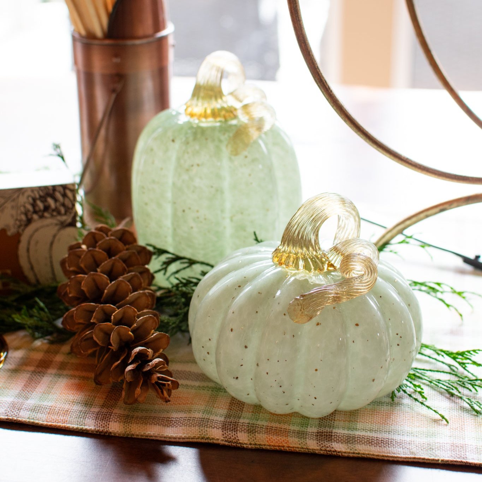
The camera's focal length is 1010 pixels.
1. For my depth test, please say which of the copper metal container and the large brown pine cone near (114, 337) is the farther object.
copper metal container
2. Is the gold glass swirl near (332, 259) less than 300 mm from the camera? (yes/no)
no
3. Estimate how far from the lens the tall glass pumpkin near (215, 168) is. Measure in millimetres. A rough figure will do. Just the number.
731
